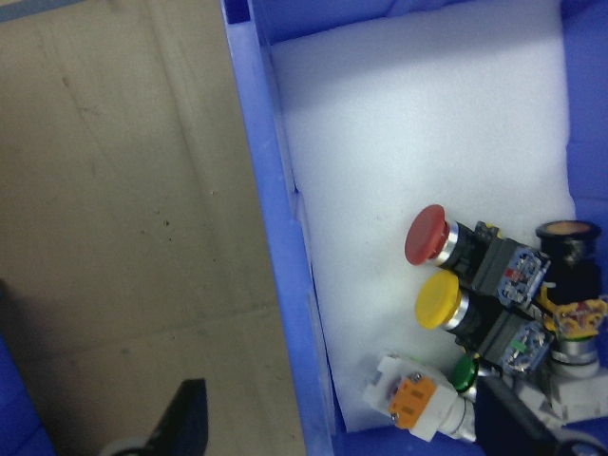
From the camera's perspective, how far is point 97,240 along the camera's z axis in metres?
0.31

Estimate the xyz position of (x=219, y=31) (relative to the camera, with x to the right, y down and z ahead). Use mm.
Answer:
(-58, -128, 287)

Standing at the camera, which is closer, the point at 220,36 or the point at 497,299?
the point at 497,299

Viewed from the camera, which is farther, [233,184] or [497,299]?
[233,184]

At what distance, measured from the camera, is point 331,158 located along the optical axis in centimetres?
27.8

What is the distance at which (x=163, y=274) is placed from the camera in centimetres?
31.2

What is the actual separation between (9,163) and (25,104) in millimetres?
42

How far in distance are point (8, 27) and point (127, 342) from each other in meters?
0.23

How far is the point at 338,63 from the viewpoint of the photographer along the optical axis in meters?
0.27

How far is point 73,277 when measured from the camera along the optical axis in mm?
311

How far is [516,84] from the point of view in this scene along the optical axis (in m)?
0.27

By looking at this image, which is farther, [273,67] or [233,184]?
[233,184]

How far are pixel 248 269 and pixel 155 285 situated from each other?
0.221ft

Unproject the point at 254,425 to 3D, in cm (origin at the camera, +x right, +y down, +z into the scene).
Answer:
(-4.1, 14.9, 33.1)

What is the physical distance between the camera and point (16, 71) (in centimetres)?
28.9

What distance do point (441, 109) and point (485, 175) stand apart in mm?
51

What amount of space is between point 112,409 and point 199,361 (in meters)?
0.08

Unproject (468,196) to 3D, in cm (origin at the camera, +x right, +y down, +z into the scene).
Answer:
(10.4, -2.0, 28.3)

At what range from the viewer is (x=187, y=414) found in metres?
0.12

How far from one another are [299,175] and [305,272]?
0.336 ft

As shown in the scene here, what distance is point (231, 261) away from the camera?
311mm
